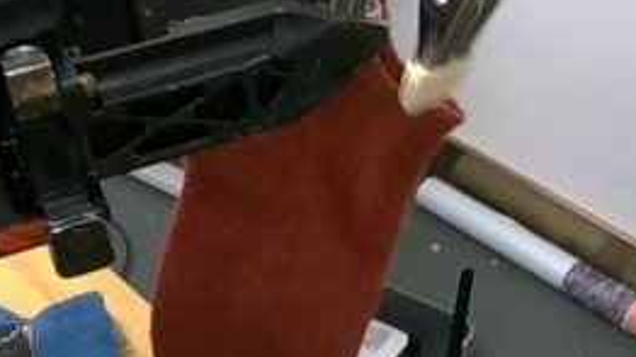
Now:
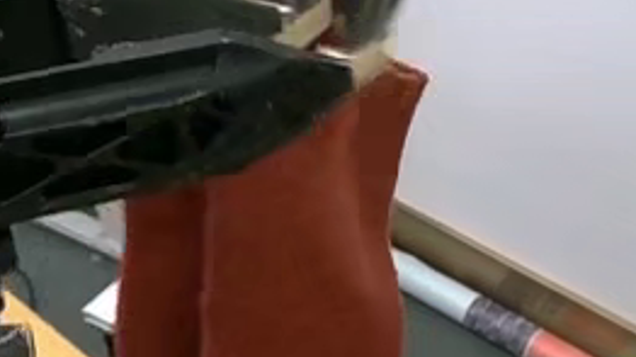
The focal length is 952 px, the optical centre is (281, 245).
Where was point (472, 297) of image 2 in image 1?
[571, 262]
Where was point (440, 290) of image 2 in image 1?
[539, 254]
